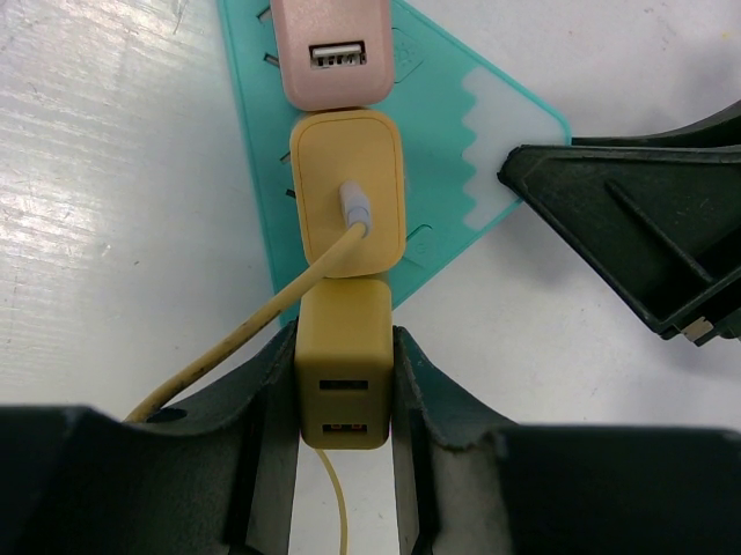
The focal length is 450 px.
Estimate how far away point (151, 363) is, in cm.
18.9
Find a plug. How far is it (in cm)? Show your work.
Location: (336, 43)
Edge pixels: (279, 56), (393, 51)
Apparent size = sqrt((393 - 279)^2 + (56 - 51)^2) = 114 px
Physical size ≈ 2.6 cm
Distance from the camera = focal length * physical size / apparent size = 450 * 2.6 / 114 = 10.3 cm
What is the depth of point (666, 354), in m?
0.33
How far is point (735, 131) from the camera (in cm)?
18.4
